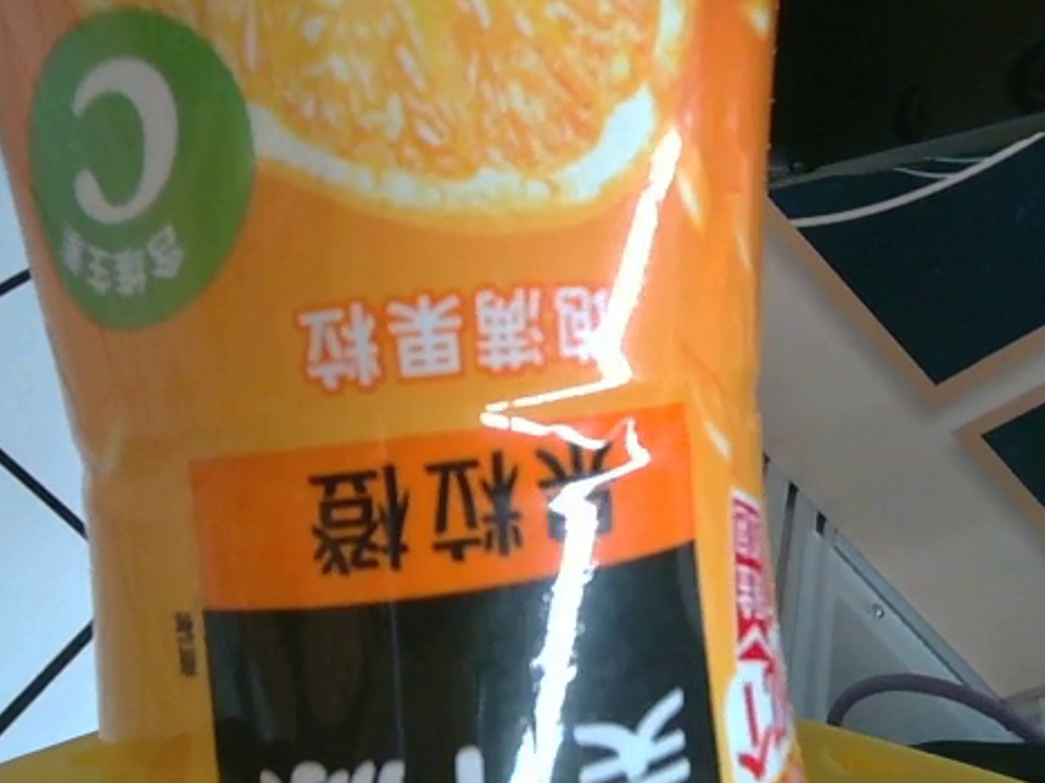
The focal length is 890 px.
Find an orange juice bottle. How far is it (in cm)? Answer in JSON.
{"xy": [389, 173], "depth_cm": 5.4}
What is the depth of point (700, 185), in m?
0.06
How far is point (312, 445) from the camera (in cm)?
5.4
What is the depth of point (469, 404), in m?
0.06
